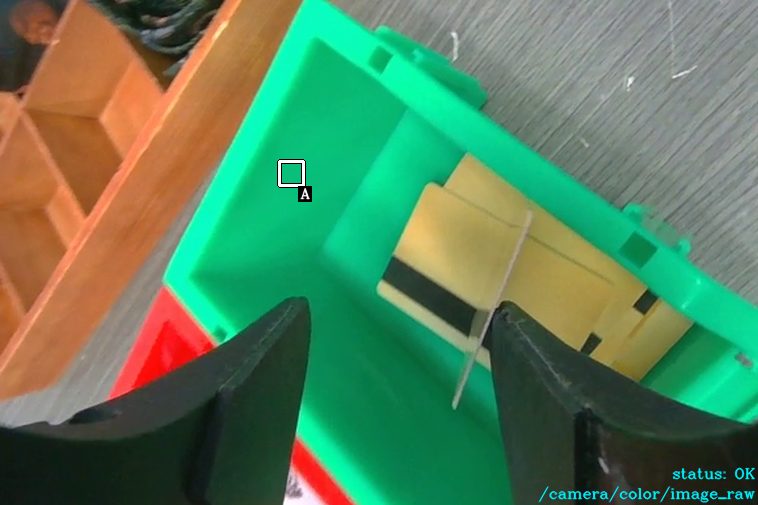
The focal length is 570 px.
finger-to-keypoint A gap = 88 millimeters
